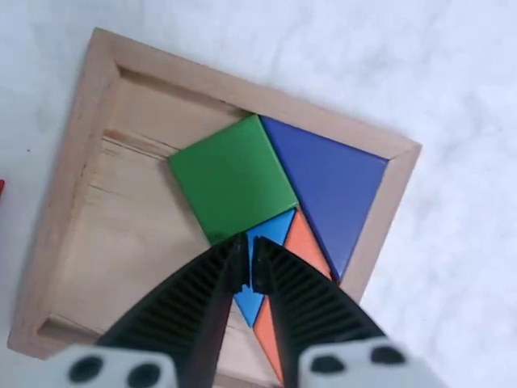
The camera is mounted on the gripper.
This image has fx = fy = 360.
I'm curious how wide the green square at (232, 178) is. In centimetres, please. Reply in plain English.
To fit around the green square at (232, 178), the fingers should spread 3.4 cm.
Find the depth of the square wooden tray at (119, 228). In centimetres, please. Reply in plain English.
Along the camera's viewing axis, the square wooden tray at (119, 228) is 13.5 cm out.
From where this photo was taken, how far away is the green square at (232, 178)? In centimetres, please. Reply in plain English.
The range from the camera to the green square at (232, 178) is 12.6 cm.
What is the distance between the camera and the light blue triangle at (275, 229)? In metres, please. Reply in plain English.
In this image, the depth of the light blue triangle at (275, 229) is roughly 0.128 m.
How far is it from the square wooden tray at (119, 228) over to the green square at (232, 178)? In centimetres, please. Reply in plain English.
Straight-line distance, the square wooden tray at (119, 228) to the green square at (232, 178): 4.7 cm.
